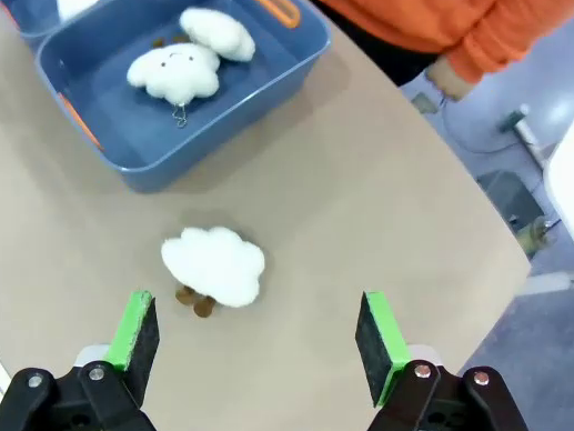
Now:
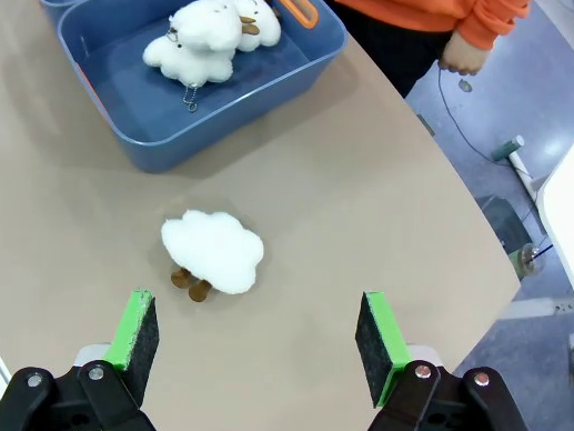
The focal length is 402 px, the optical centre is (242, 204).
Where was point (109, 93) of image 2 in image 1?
[97, 117]
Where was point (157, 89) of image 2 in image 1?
[144, 107]
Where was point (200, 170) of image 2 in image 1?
[195, 185]
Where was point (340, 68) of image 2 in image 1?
[329, 63]
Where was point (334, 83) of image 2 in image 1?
[324, 81]
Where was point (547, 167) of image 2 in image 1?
[555, 133]
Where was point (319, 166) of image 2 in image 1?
[315, 168]
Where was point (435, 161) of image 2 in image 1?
[434, 150]
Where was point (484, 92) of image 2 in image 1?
hidden
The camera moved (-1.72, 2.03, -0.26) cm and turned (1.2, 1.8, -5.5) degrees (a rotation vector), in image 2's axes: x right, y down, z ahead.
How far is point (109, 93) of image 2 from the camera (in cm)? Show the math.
Same point in image 1: (97, 117)
Lens distortion: too large to triangulate
Estimated depth ≈ 44.4 cm
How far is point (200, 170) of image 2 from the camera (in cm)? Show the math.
Same point in image 1: (195, 185)
Lens distortion: small
With the camera's turn undone = (195, 185) rotated by (-1.2, -1.8, 5.5) degrees = (184, 188)
Disparity in y = 188 - 170 = 18 px
Pixels from centre = 188 - 204 = -16 px
Depth = (focal length × move down - pixels from centre × move ahead) / disparity = (402 × 2.03 - (-16) × (-0.26)) / 18 = (816.06 - 4.16) / 18 = 811.9 / 18 = 45.1 cm
